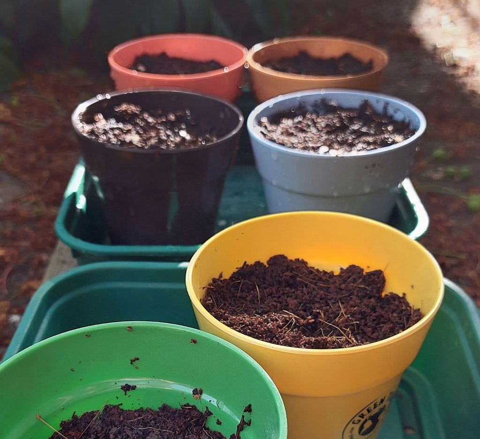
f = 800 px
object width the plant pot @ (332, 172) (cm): 8.9
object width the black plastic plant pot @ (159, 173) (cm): 9.7
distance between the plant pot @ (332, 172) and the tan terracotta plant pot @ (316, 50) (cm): 22.7
